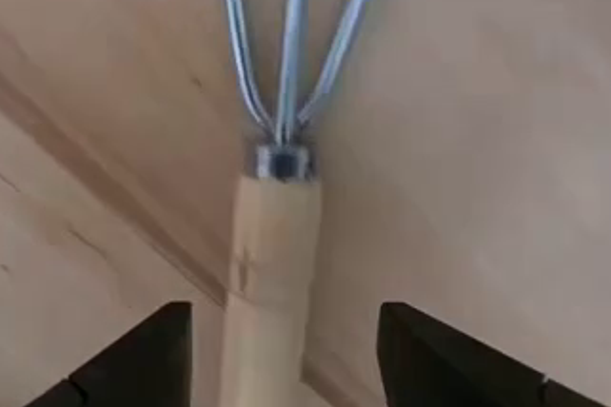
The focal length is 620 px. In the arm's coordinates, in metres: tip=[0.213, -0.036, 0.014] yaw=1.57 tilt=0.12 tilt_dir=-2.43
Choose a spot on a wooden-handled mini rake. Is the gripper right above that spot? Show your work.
Wooden-handled mini rake: pixel (267, 291)
Where the gripper would land: (290, 303)
Gap right in the image ≈ -0.005 m
Gap up in the image ≈ 0.003 m
Image right, in the arm's axes = (cos(yaw), sin(yaw)) = (cos(1.57), sin(1.57)) = (0.001, 1.000)
Image up, in the arm's axes = (-sin(yaw), cos(yaw)) = (-1.000, 0.001)
Move = gap right × image right + gap up × image up = -0.005 × (0.001, 1.000) + 0.003 × (-1.000, 0.001) = (-0.003, -0.005) m
Target = tip + move = (0.213, -0.036) + (-0.003, -0.005) = (0.210, -0.041) m
Distance to move = √((-0.003)² + (-0.005)²) = 0.006 m
Lined up (within 0.02 m)? 0.006 < 0.02, so yes
